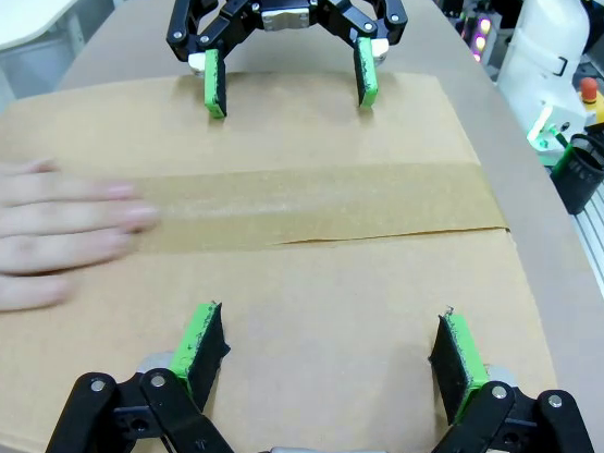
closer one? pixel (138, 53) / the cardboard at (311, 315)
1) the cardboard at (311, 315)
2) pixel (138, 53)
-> 1
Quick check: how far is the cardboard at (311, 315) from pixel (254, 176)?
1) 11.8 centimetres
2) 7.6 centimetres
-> 2
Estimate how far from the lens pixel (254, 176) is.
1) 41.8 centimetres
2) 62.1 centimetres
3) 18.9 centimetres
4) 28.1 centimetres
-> 3
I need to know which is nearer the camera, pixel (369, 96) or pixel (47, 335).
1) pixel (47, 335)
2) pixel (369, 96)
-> 1
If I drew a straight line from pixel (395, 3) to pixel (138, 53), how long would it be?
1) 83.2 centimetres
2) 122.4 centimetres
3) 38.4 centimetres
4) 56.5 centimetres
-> 3
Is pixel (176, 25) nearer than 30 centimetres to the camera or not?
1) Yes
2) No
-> 1
